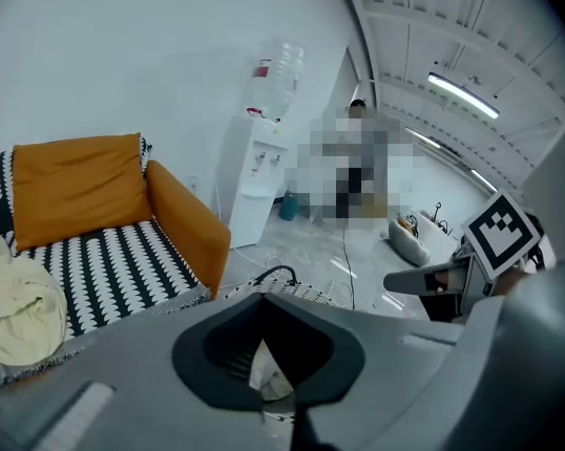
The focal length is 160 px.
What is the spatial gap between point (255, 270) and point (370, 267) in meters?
1.230

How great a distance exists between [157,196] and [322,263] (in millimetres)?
1253

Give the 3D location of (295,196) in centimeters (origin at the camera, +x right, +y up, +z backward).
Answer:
(14.2, 30.5, -166.4)

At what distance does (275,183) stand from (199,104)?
0.631m

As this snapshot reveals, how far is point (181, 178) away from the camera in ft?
2.647

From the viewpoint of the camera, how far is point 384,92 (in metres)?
2.778

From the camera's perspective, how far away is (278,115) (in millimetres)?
785

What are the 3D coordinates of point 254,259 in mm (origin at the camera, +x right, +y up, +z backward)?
(-188, -237, -1068)

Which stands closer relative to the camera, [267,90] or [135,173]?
[135,173]

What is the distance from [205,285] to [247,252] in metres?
0.694

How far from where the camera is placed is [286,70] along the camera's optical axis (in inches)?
23.48

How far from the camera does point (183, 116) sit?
0.610 m

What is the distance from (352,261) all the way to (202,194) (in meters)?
1.482

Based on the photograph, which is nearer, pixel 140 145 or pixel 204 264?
pixel 204 264

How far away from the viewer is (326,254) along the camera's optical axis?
1.471 meters

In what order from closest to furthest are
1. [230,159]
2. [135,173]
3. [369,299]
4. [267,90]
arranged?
[135,173], [267,90], [230,159], [369,299]

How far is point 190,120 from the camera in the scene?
652 mm

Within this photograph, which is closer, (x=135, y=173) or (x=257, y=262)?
(x=135, y=173)

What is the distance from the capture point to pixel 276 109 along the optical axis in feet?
2.411

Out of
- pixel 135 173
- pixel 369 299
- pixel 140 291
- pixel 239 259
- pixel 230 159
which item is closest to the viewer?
pixel 140 291

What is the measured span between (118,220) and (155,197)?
0.521 feet

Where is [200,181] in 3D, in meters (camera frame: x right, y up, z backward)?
(-0.539, 0.287, -0.931)

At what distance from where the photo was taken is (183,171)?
792mm
